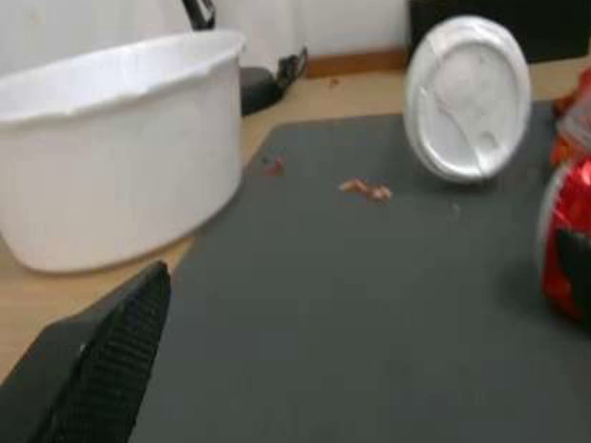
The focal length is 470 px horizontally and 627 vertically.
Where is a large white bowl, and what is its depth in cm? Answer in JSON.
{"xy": [95, 156], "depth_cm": 29.0}
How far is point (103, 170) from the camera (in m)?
0.30
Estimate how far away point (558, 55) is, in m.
0.60
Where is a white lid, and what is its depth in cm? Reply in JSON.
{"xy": [469, 82], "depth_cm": 31.5}
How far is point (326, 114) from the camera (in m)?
0.56
